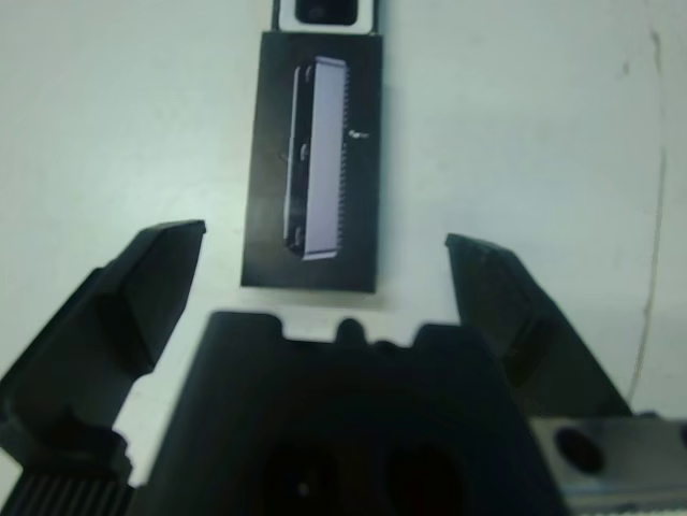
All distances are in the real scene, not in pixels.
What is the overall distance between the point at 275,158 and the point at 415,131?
75 millimetres

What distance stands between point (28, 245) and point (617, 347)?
0.283 meters

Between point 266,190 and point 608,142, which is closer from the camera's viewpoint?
point 266,190

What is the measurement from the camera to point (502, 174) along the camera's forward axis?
0.502 feet

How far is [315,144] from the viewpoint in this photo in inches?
5.06

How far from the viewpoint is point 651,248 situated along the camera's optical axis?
5.78 inches

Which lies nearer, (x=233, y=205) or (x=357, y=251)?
(x=357, y=251)

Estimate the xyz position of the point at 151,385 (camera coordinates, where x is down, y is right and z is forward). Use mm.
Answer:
(57, -78, 144)

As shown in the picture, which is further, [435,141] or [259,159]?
[435,141]

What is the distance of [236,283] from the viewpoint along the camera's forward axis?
149 millimetres

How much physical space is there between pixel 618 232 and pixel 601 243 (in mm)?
11

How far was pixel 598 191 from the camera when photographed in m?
0.151

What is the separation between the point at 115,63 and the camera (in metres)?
0.166

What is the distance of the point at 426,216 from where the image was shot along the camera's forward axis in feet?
0.495

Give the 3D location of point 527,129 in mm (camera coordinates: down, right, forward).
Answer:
(-64, 100, 156)

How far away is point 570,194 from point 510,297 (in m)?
0.109

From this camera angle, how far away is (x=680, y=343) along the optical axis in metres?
0.141

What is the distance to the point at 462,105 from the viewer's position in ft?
0.519

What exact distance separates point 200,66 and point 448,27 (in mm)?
131

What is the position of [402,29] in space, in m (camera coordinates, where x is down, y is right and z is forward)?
(-0.120, 0.040, 0.164)

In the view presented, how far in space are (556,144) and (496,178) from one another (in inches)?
1.40
